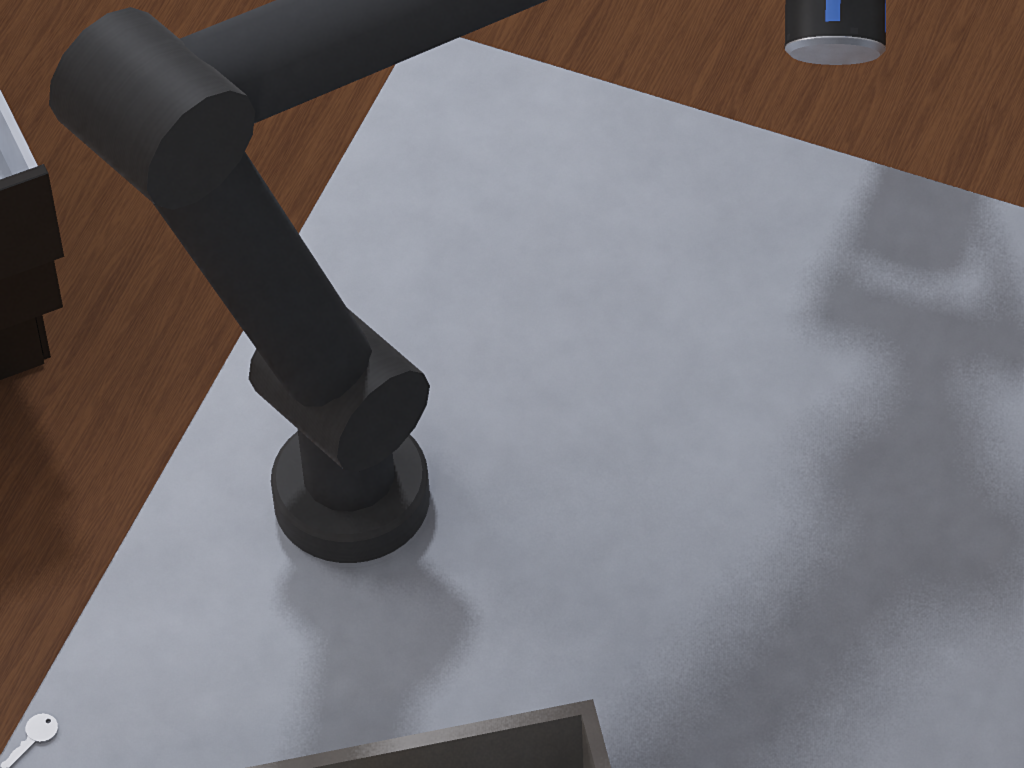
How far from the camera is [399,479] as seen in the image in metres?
3.059

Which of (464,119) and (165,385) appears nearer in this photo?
(464,119)

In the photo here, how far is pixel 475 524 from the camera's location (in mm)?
3076

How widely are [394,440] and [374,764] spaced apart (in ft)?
0.782

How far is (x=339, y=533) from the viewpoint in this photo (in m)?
3.033

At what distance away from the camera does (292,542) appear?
10.060 feet

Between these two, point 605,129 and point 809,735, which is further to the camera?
point 605,129

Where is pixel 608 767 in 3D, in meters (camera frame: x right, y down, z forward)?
(0.065, 0.258, 2.864)

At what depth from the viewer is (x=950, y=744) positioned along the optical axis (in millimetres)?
2954

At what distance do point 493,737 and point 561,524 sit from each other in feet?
0.772

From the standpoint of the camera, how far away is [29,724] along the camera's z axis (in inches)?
117.47

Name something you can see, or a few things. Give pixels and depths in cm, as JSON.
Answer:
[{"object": "key", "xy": [34, 735], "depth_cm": 297.8}]

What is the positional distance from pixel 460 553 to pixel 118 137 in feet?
1.952

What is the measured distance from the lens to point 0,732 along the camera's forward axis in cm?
401.6

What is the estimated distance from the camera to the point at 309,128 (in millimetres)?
4443

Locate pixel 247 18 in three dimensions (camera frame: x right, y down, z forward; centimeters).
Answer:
(-16.4, -22.6, 264.1)

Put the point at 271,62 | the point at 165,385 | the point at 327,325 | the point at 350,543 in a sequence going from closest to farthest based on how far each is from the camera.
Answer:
the point at 271,62 < the point at 327,325 < the point at 350,543 < the point at 165,385

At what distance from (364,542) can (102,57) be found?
568mm
